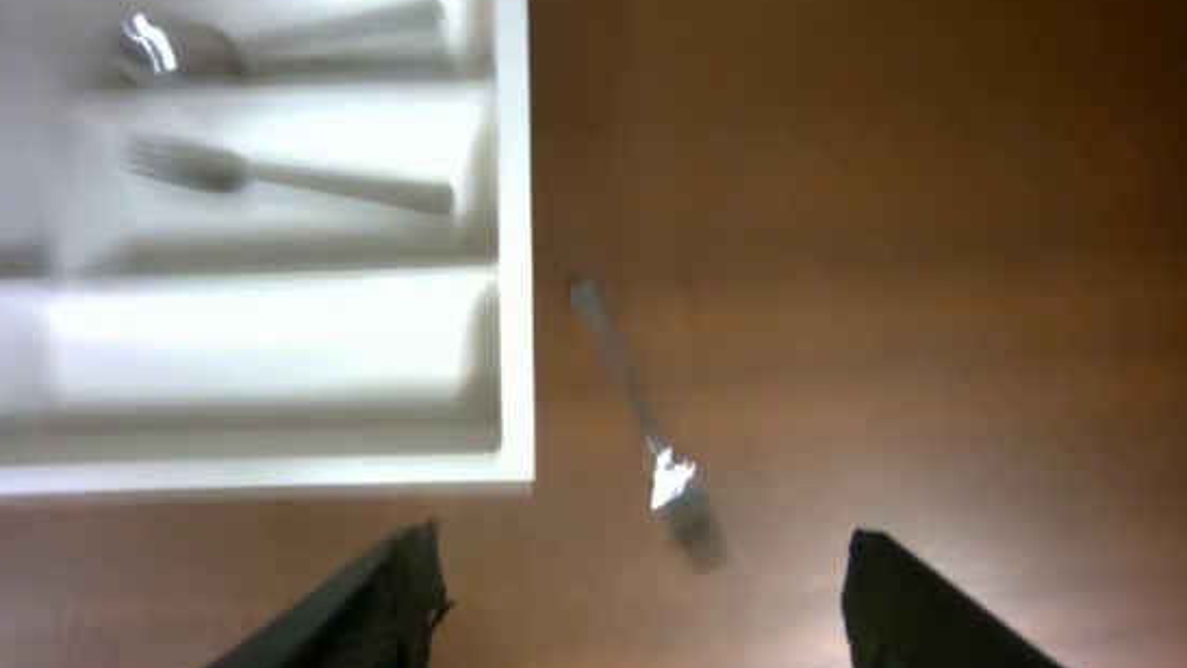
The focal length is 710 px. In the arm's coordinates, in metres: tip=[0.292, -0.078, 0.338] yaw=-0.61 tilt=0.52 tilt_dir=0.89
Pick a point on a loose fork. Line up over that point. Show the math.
Loose fork: pixel (645, 426)
Spot straight below the gripper: (611, 407)
Error right in the image ≈ 0.021 m
Error up in the image ≈ -0.011 m
Image right, in the arm's axes = (cos(yaw), sin(yaw)) = (cos(-0.61), sin(-0.61)) = (0.820, -0.573)
Image up, in the arm's axes = (-sin(yaw), cos(yaw)) = (0.573, 0.820)
Move = error right × image right + error up × image up = 0.021 × (0.820, -0.573) + (-0.011) × (0.573, 0.820) = (0.011, -0.021) m
New position = tip + move = (0.292, -0.078) + (0.011, -0.021) = (0.303, -0.099) m
Distance to move = √(0.011² + (-0.021)²) = 0.024 m
Already lined up (within 0.02 m)? 0.024 ≥ 0.02, so no
